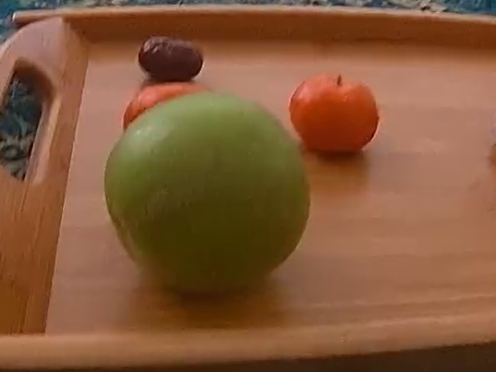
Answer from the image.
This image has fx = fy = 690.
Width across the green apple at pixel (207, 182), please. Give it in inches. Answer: 2.1 inches
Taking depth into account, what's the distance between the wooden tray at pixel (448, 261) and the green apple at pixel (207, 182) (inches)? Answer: 3.8 inches
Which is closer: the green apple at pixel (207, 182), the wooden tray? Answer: the green apple
